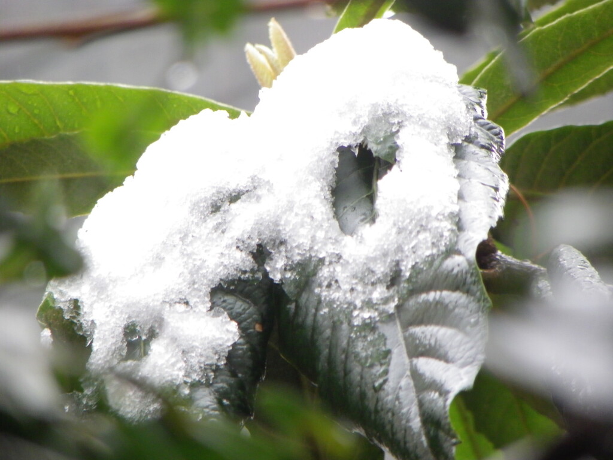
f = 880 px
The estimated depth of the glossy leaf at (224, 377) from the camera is 0.27 metres.
